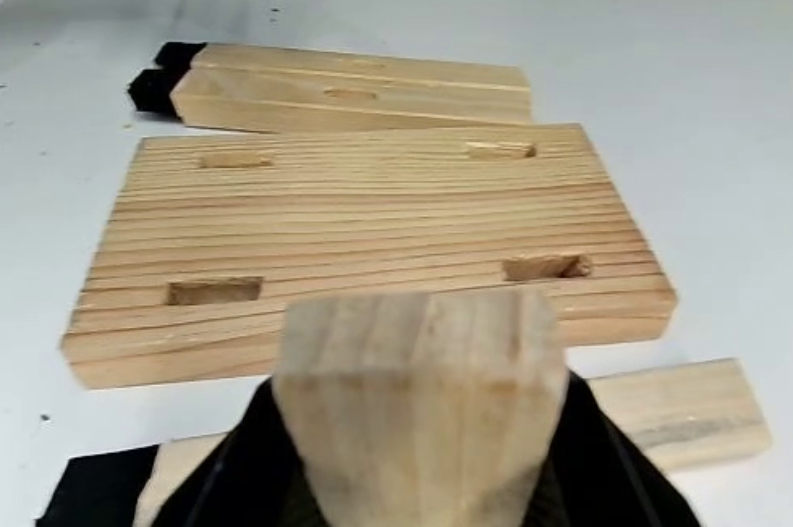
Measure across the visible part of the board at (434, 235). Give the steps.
Actual span ≈ 21.8 cm
Endpoints: (90, 266), (632, 218)
Apparent span = sqrt((632 - 90)^2 + (266 - 218)^2) = 544 px
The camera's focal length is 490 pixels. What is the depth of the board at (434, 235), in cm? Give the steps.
Depth = focal length * actual span / apparent span = 490 * 21.8 / 544 = 19.6 cm
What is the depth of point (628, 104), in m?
0.31
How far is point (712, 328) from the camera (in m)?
0.20
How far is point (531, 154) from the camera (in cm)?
24.3
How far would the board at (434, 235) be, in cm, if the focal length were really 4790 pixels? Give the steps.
Depth = focal length * actual span / apparent span = 4790 * 21.8 / 544 = 192.0 cm
